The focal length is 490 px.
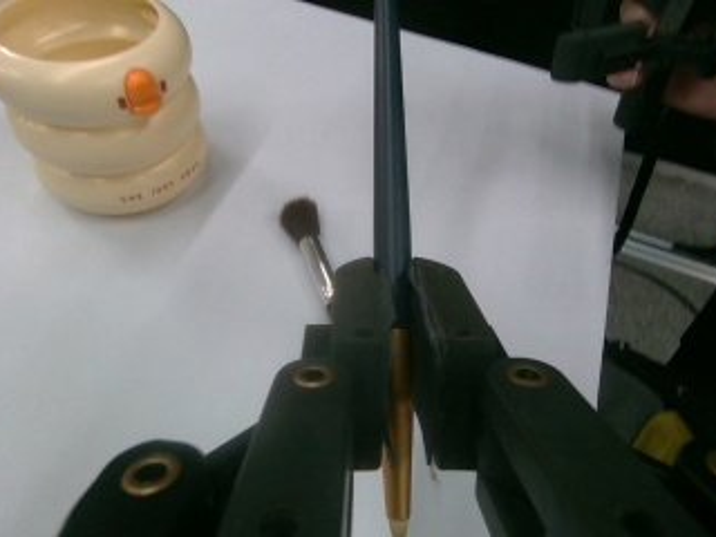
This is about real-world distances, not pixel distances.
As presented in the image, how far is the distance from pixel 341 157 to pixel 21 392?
23.7 centimetres

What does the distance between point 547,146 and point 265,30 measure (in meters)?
0.27

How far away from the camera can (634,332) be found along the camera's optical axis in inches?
38.99

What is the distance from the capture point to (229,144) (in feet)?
1.12

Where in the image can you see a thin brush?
[390, 168]

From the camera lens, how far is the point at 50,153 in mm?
250

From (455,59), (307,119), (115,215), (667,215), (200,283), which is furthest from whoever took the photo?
(667,215)

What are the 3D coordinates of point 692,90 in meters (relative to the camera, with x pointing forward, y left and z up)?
(0.296, -0.202, 0.108)

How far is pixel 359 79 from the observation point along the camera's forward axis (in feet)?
1.33

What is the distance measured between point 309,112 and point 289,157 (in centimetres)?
5.5

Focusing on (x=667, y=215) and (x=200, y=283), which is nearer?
(x=200, y=283)

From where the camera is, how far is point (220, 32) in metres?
0.42

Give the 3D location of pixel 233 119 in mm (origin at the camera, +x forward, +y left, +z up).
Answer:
(358, 93, 111)

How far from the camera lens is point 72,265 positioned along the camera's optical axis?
26.8 centimetres

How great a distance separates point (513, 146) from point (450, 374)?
0.34m

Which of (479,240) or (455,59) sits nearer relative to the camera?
(479,240)

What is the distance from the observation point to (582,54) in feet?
0.73

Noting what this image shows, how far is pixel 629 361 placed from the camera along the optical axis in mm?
407
